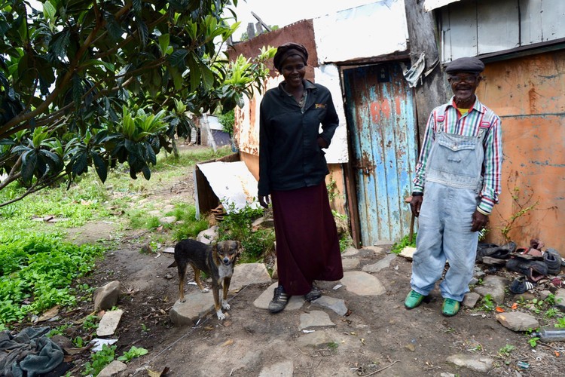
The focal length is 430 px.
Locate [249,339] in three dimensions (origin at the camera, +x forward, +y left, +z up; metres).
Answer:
(3.37, 0.26, -1.19)

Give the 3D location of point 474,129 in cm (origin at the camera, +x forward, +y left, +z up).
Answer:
(319, -144, 44)

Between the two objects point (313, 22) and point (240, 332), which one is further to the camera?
point (313, 22)

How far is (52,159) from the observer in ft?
9.12

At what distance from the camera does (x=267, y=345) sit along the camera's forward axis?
10.6 feet

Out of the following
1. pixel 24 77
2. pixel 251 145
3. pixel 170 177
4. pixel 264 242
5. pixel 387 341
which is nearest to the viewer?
pixel 24 77

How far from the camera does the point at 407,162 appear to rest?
18.9 ft

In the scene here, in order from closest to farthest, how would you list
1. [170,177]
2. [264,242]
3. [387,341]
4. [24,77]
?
1. [24,77]
2. [387,341]
3. [264,242]
4. [170,177]

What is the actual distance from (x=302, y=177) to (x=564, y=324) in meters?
2.32

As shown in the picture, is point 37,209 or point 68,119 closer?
point 68,119

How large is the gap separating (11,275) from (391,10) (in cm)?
583

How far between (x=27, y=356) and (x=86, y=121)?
192cm

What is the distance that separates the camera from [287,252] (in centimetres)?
365

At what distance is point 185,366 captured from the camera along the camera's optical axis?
3131mm

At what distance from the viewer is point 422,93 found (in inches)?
208

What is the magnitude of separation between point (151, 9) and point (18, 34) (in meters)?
0.74

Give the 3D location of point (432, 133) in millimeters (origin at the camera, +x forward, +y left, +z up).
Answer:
(3457, -1218, 443)

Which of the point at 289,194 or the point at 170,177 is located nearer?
the point at 289,194

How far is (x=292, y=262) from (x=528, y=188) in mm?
2736

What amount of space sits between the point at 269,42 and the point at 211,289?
173 inches

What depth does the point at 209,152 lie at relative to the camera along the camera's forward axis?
56.5 feet

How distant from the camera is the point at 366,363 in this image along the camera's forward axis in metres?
2.96

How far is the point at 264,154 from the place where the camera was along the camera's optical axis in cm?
355
